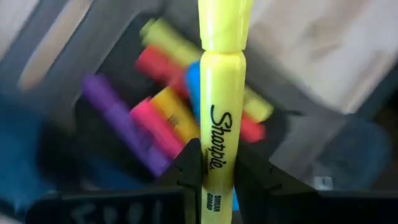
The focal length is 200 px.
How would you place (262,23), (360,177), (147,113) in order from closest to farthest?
(147,113)
(262,23)
(360,177)

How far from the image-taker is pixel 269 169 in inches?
2.83

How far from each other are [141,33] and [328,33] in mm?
170

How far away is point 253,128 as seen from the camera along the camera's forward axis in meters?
0.17

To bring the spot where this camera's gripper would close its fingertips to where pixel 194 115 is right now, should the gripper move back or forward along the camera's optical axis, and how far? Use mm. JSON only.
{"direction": "forward", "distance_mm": 47}

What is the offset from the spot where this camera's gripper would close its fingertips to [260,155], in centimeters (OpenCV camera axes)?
(4.9, 2.2, 9.0)

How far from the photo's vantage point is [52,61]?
15.5cm

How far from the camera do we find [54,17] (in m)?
0.15

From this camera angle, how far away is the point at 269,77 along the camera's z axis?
0.609ft

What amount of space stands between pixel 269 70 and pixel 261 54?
0.02 metres

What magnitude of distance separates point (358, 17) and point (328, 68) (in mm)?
54

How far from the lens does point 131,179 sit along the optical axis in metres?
0.17

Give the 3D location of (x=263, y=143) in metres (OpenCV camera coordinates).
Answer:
(0.061, 0.029, 0.197)

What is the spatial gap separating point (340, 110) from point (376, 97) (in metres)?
0.04

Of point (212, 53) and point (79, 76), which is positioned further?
point (79, 76)

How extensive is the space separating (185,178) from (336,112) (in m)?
0.20

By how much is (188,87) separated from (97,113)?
0.08 m

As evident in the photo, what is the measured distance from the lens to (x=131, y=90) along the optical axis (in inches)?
6.57

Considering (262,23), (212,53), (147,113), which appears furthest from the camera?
(262,23)

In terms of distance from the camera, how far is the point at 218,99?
0.07 meters

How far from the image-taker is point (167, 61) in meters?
0.16

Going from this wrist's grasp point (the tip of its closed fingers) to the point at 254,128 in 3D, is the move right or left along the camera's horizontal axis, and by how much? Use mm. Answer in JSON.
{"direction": "right", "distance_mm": 36}

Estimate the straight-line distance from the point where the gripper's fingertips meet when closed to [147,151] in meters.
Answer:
0.08

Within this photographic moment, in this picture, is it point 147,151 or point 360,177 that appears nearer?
point 147,151

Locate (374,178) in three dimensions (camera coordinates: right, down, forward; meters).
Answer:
(0.200, 0.074, 0.229)

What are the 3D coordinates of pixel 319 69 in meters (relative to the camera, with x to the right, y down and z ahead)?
(0.115, -0.043, 0.192)
